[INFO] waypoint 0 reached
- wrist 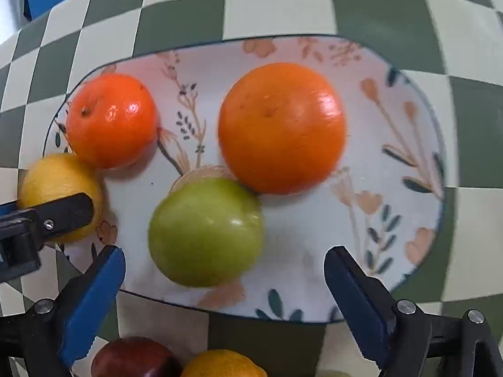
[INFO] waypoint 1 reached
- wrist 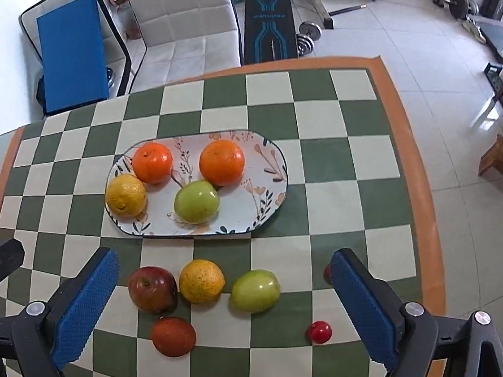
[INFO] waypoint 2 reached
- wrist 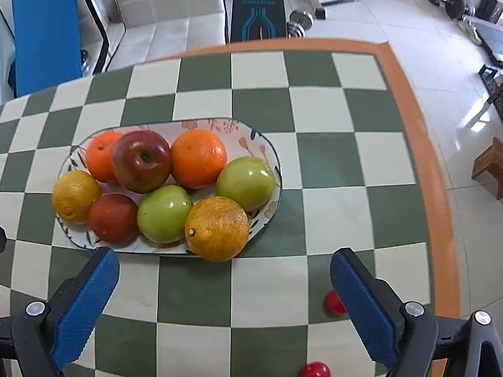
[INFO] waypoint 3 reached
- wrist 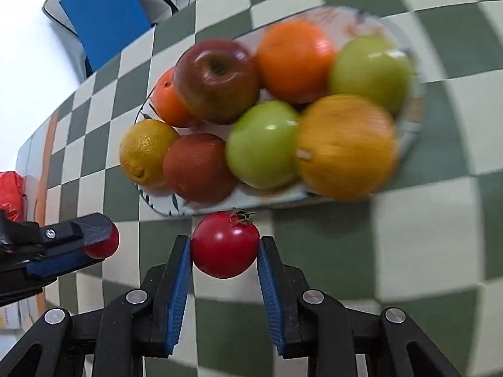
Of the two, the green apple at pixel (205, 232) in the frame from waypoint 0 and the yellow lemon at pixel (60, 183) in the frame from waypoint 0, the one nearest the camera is the green apple.
